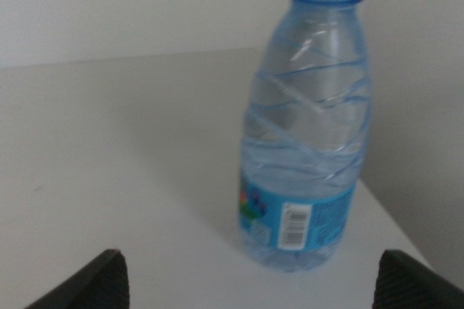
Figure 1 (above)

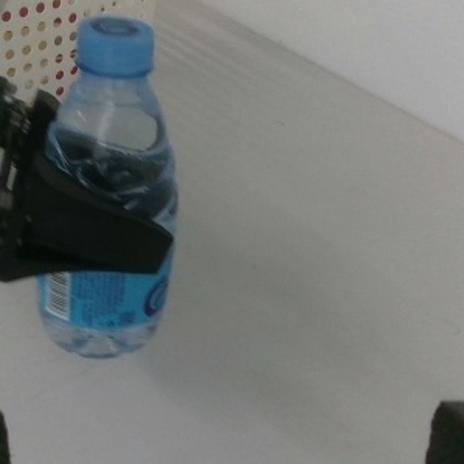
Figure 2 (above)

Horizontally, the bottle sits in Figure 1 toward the right.
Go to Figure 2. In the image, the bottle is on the left.
